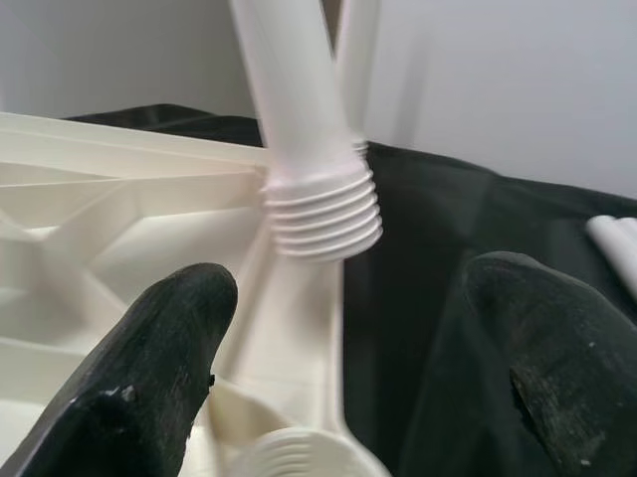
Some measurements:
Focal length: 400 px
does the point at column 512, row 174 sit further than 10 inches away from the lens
Yes.

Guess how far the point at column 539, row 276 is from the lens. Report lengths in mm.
79 millimeters.

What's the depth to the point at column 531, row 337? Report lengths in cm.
7.3 centimeters.

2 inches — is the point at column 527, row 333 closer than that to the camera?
No.

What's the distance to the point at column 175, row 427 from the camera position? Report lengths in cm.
6.5 centimeters.

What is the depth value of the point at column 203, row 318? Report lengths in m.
0.081 meters.

